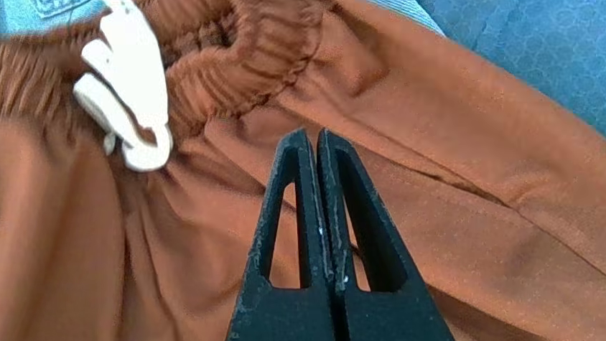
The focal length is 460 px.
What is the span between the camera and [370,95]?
20.2 cm

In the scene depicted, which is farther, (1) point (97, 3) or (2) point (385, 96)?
(1) point (97, 3)

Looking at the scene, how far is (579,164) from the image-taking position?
0.570ft

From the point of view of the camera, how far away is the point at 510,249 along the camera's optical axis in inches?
7.25

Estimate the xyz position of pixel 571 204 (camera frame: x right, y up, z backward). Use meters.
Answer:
(0.101, -0.012, -0.180)

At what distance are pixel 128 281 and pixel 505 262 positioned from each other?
0.580 feet

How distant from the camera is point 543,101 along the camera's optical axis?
0.17 meters

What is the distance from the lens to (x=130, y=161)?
23.8cm

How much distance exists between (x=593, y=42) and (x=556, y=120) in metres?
0.05

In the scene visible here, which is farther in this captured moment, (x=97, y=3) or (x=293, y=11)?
(x=97, y=3)

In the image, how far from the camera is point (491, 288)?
0.590 ft

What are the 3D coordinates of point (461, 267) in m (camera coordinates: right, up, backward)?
(0.060, -0.037, -0.183)

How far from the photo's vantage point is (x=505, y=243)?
185mm

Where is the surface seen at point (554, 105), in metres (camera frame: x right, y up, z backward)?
(0.092, 0.024, -0.173)

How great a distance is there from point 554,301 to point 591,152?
0.06 meters

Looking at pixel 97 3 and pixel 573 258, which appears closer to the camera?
pixel 573 258

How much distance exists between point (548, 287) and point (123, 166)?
205 millimetres

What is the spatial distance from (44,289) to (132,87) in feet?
0.34

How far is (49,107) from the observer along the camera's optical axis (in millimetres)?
230

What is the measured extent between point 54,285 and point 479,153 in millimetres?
200

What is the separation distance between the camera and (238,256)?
222mm
